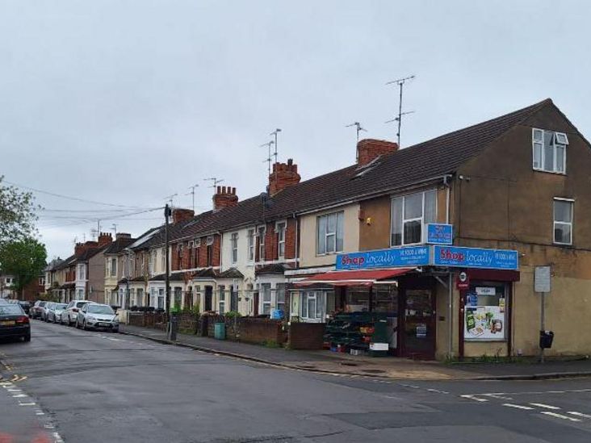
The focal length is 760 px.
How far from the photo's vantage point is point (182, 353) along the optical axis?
25039 millimetres

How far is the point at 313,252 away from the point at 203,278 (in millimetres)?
11895

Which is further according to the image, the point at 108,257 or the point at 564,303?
the point at 108,257

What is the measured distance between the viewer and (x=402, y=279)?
25.5 metres

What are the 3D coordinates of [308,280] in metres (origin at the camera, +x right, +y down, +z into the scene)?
(0.50, 2.24, 28.79)

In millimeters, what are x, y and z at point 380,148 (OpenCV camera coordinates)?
(3715, -3210, 33272)

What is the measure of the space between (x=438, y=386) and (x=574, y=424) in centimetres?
575

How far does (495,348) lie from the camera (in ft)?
79.5

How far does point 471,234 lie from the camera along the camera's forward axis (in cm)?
2410

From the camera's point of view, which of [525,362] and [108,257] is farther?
[108,257]

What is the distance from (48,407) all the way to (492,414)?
24.1ft

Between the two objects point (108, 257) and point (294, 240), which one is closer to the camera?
point (294, 240)

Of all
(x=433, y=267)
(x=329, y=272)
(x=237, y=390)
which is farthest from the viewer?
(x=329, y=272)

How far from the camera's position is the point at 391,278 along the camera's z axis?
24724mm

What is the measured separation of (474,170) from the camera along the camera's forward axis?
24281mm

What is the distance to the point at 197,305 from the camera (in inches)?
1743

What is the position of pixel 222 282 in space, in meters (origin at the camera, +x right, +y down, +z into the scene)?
(-3.94, 3.31, 40.69)

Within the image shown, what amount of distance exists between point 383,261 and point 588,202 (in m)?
7.64

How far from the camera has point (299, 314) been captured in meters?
32.9

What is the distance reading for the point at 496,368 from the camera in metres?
22.2

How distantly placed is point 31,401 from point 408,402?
6755 millimetres

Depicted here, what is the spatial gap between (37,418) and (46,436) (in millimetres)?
1552

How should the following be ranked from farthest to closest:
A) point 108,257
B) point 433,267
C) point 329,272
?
point 108,257, point 329,272, point 433,267
